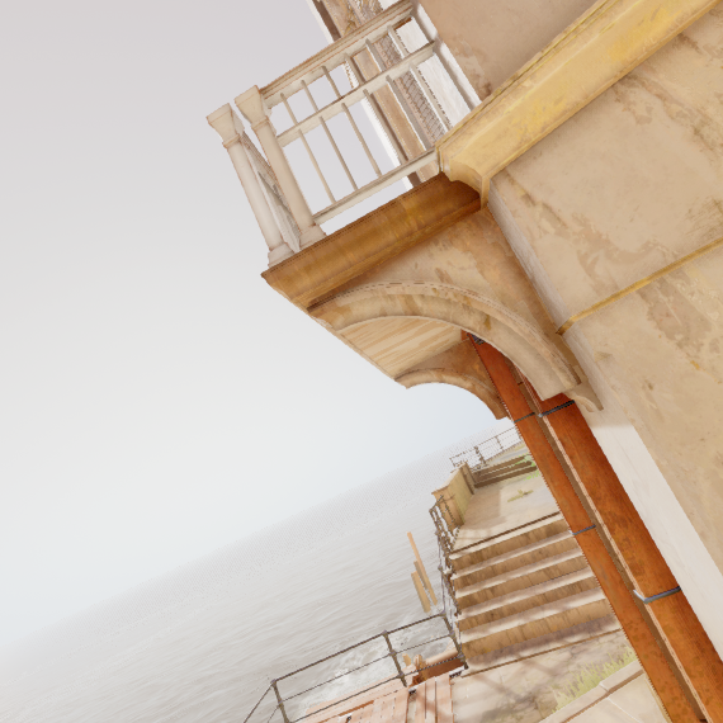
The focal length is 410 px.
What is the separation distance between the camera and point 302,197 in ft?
7.24

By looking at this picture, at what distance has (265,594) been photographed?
224ft

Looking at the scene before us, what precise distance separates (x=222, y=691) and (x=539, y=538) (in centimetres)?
3620

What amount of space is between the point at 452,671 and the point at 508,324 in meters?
7.35

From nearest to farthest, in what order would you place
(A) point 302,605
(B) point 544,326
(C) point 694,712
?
(B) point 544,326 → (C) point 694,712 → (A) point 302,605

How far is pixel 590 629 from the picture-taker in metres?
6.19

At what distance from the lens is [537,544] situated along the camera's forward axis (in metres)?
8.30

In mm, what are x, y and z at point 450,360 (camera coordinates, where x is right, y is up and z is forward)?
(1043, 1, 4705)

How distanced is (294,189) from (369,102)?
0.62 metres

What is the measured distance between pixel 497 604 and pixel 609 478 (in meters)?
6.64

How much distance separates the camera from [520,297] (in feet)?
6.31

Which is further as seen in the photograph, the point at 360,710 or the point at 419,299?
the point at 360,710

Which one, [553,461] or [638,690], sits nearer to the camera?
[553,461]

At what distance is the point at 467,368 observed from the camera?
15.2 feet

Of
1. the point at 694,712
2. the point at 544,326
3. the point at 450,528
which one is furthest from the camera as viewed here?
the point at 450,528

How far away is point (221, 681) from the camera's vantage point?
1359 inches

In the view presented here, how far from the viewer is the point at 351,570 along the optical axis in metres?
56.5

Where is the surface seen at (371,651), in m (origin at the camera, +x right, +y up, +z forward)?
(0.65, -19.17, 26.03)

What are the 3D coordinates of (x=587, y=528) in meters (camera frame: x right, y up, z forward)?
(1.98, -1.46, 3.46)

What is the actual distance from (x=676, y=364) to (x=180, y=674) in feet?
187

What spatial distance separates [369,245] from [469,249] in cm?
50

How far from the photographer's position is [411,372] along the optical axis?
15.6 ft

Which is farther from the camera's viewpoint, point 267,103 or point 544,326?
point 267,103
